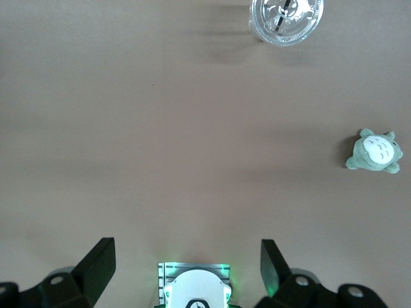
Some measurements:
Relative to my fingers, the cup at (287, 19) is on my right.
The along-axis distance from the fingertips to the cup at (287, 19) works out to 21.4 cm.
